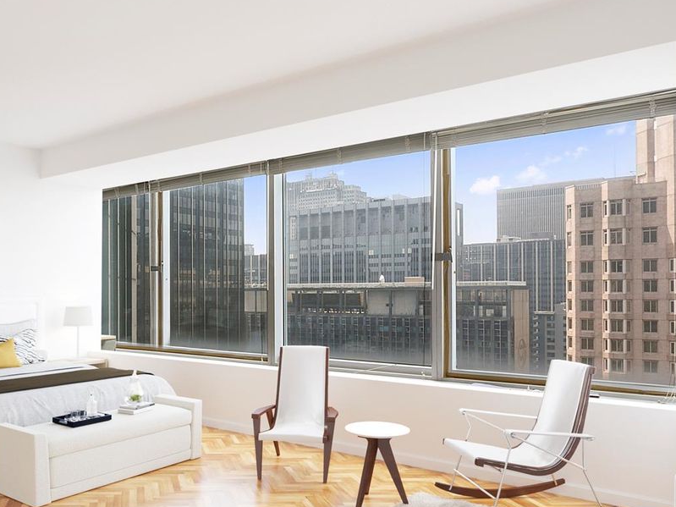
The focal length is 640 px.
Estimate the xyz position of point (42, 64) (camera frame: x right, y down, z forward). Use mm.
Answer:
(-2075, -1323, 4322)

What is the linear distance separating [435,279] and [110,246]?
4.34m

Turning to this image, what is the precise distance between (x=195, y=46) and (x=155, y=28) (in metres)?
0.35

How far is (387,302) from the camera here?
554 cm

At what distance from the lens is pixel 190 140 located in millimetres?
5417

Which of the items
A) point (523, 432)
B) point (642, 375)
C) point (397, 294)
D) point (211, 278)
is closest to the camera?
point (523, 432)

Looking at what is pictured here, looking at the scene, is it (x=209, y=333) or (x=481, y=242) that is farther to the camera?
(x=209, y=333)

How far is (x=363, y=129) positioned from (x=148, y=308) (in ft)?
12.0

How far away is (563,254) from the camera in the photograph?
4744mm

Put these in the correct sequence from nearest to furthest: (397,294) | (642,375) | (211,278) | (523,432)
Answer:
(523,432) → (642,375) → (397,294) → (211,278)

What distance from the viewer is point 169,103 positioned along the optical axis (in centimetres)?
531

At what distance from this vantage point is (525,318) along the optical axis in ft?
16.0

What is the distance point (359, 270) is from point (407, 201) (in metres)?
0.74

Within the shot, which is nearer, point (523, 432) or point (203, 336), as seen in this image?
point (523, 432)

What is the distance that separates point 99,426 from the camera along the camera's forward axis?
166 inches

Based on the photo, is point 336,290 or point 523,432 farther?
point 336,290

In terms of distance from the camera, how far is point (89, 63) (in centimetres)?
434

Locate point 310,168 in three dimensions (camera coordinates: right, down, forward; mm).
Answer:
(-284, -786, 6035)

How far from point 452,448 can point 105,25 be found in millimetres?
3307

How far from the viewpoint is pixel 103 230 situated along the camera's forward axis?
304 inches

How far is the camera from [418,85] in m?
4.25

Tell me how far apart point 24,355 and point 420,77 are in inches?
176

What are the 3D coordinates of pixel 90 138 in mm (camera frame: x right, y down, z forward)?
(-2541, -1175, 6313)
